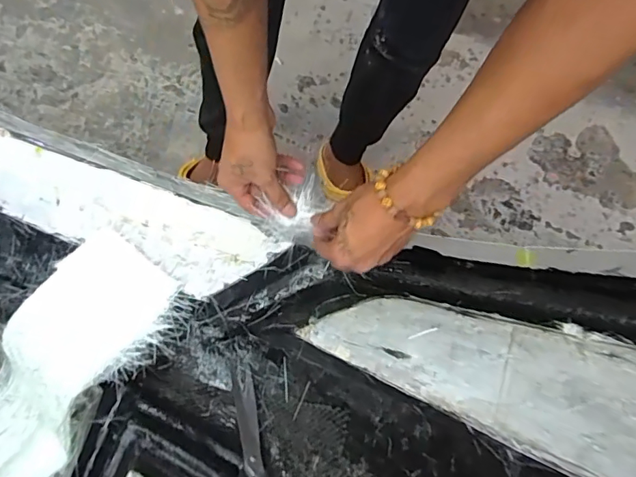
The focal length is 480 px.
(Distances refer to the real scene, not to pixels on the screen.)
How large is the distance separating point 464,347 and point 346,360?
10.7cm

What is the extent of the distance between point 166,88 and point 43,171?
1.685 ft

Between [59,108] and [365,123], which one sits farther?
[59,108]

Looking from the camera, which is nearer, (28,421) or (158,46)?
(28,421)

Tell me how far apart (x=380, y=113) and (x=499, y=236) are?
371 mm

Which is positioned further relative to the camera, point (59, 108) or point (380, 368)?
point (59, 108)

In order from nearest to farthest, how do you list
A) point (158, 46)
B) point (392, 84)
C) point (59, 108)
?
point (392, 84)
point (59, 108)
point (158, 46)

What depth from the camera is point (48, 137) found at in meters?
0.656

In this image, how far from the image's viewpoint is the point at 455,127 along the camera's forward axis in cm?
39.3

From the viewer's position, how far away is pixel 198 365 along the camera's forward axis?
23.11 inches

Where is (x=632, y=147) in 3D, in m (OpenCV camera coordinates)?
(0.643, -0.189, 1.106)

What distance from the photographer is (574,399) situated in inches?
14.95

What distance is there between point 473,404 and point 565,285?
158 millimetres

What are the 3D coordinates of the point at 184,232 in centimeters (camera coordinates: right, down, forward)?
(-16.8, -0.8, 57.9)

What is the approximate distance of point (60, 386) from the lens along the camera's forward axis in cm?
49.7

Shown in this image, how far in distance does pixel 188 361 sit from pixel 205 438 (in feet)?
0.333

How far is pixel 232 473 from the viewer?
19.20 inches

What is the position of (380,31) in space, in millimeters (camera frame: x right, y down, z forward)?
(79, -276, 659)

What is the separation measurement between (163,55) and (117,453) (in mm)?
903

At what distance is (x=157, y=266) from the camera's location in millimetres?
553

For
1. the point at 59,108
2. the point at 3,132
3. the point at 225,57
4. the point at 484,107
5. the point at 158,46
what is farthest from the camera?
the point at 158,46

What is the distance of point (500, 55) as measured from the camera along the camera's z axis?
14.55 inches

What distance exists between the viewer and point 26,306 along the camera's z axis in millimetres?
535
